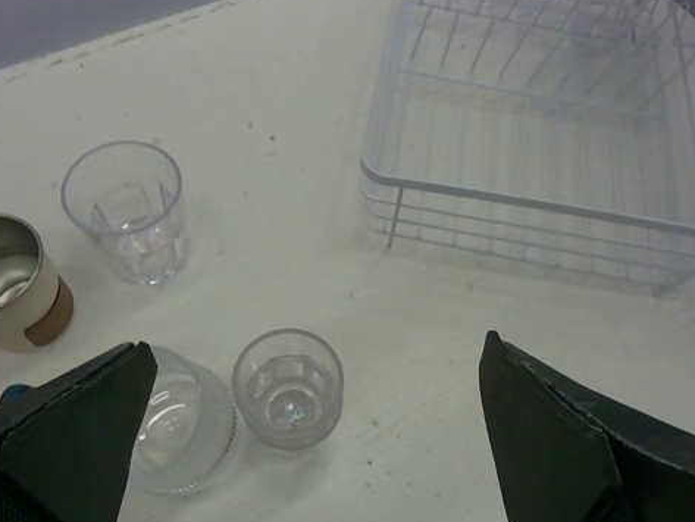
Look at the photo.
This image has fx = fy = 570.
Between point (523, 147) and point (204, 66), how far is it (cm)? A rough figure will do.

33 centimetres.

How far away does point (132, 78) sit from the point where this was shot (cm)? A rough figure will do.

58 centimetres.

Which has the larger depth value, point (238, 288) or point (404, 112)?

Point (404, 112).

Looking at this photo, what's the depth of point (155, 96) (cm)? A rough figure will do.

57 centimetres.

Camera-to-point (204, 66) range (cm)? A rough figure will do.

60 centimetres.

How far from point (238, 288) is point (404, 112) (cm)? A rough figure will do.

25 centimetres.

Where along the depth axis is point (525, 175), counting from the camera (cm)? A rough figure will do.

55 centimetres.

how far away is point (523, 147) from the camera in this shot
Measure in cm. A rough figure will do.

57 centimetres.

